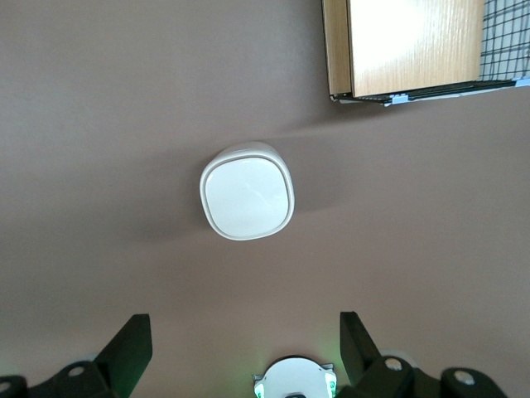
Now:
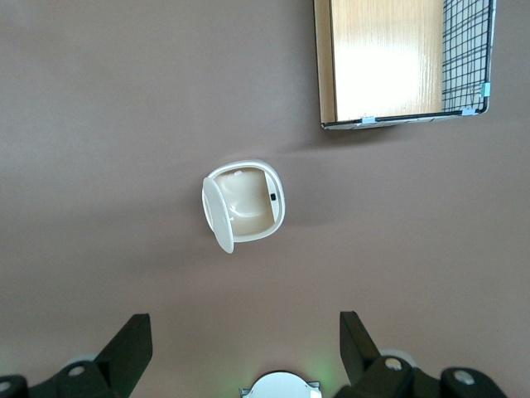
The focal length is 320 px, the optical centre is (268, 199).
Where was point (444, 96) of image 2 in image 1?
[483, 59]
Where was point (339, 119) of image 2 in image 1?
[356, 94]
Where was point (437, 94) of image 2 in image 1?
[475, 56]
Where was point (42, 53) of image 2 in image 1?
out of view
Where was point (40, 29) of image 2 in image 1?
out of view
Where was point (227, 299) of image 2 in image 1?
[234, 290]
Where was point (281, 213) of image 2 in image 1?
[289, 208]
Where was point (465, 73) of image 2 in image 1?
[517, 30]
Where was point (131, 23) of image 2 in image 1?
out of view
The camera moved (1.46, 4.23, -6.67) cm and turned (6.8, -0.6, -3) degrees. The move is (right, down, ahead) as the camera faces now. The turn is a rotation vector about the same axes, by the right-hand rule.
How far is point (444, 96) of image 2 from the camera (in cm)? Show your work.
In image 1: (483, 59)
Lens distortion: small
With the camera's turn undone = (483, 59) rotated by (-6.8, 0.6, 3) degrees = (485, 112)
Disparity in x = 485 - 444 = 41 px
Pixels from centre = 485 - 268 = 217 px
Depth = (focal length · move right - pixels from centre · move ahead) / disparity = (320 · 1.46 - 217 · (-6.67)) / 41 = (467.2 - (-1447.39)) / 41 = 1914.59 / 41 = 46.7 cm
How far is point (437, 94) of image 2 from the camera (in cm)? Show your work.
In image 1: (475, 56)
Lens distortion: small
With the camera's turn undone = (475, 56) rotated by (-6.8, 0.6, 3) degrees = (477, 109)
Disparity in x = 477 - 437 = 40 px
Pixels from centre = 477 - 268 = 209 px
Depth = (focal length · move right - pixels from centre · move ahead) / disparity = (320 · 1.46 - 209 · (-6.67)) / 40 = (467.2 - (-1394.03)) / 40 = 1861.23 / 40 = 46.5 cm
